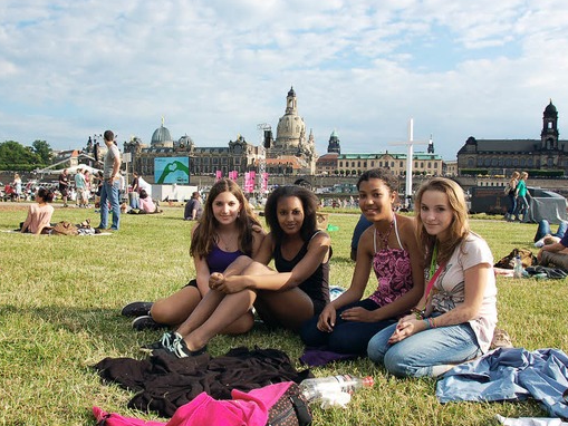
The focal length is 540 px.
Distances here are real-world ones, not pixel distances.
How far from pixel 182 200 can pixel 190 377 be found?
1650 inches

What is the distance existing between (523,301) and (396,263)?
219 cm

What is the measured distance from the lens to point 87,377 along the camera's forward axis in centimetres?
263

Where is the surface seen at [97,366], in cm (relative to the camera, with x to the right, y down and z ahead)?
(-96, 79, 276)

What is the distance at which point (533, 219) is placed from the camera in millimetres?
20416

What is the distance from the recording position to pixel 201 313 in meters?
3.36

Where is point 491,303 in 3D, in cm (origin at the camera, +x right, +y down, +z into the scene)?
(116, 51, 308)

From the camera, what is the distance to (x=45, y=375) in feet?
8.49

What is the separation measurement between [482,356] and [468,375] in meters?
0.30

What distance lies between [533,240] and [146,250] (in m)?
8.54

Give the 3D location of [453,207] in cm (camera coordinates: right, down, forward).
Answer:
(93, -3, 303)

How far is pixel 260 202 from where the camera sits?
4542 cm

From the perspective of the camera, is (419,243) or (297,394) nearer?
(297,394)

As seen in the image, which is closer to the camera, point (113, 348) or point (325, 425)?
point (325, 425)

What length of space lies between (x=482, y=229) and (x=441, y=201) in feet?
43.7

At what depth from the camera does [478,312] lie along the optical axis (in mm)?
2999

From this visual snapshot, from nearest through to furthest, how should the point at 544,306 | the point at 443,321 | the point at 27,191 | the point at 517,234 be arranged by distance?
the point at 443,321, the point at 544,306, the point at 517,234, the point at 27,191

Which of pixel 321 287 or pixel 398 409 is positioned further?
pixel 321 287

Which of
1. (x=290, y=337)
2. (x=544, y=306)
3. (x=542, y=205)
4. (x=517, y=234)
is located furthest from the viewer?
(x=542, y=205)

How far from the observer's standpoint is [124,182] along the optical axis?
2863 centimetres

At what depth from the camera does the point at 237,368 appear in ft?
8.79

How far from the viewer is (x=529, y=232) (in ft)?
48.8

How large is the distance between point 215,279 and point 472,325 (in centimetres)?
148
